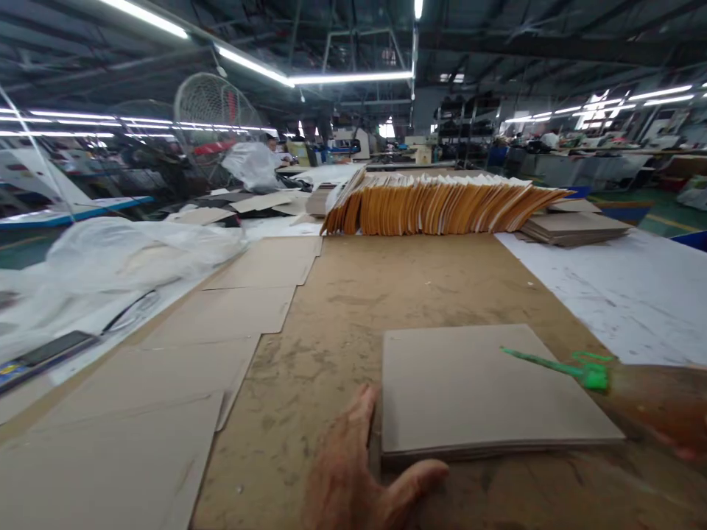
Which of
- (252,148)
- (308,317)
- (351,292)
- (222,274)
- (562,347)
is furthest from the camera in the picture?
(252,148)

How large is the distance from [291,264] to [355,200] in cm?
29.7

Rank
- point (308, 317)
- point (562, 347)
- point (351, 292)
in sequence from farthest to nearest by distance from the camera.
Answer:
point (351, 292) → point (308, 317) → point (562, 347)

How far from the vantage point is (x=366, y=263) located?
586mm

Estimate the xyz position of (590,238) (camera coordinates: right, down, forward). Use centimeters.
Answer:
(64.0, -9.5, 52.5)

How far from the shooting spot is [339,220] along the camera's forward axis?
73.9 centimetres

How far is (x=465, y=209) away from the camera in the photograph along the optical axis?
623mm

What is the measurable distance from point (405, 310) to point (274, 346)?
224mm

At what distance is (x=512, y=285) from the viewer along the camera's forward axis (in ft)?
1.403

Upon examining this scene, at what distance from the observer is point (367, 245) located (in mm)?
696

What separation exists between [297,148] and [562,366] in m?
3.687

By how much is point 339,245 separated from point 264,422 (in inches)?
21.10

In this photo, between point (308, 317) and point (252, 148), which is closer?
point (308, 317)

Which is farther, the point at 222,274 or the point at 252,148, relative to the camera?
the point at 252,148

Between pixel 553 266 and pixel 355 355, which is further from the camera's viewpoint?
pixel 553 266

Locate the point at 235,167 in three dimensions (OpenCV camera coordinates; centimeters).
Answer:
(-57.3, -64.5, 125.0)

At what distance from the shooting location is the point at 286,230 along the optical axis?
90.3 centimetres

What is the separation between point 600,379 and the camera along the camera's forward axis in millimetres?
149

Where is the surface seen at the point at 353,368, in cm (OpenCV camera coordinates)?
(0.2, 19.0, 32.8)

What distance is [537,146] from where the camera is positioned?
16.454 feet

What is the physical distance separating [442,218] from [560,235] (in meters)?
0.318

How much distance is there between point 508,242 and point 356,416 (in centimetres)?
65.5

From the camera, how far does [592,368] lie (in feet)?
0.514
